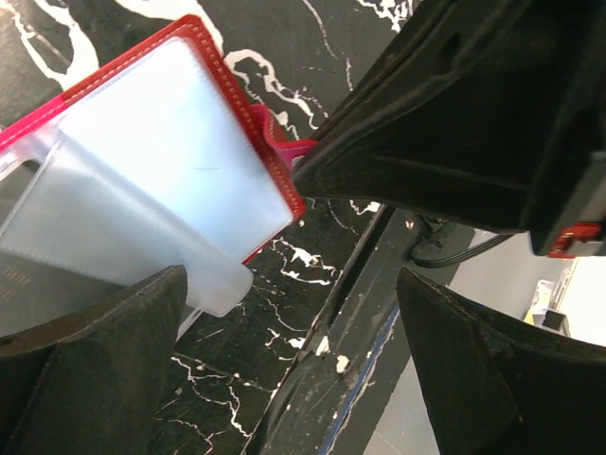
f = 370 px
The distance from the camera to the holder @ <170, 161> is 0.150 m.
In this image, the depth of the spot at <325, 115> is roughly 0.212 m.
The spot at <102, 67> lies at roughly 0.130 m from the camera.
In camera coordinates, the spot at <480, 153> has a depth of 0.104 m.
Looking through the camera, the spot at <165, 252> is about 0.149 m away.
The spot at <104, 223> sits 0.132 m from the camera.
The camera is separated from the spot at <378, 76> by 0.106 m.
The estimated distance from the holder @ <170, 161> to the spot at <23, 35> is 0.061 m.
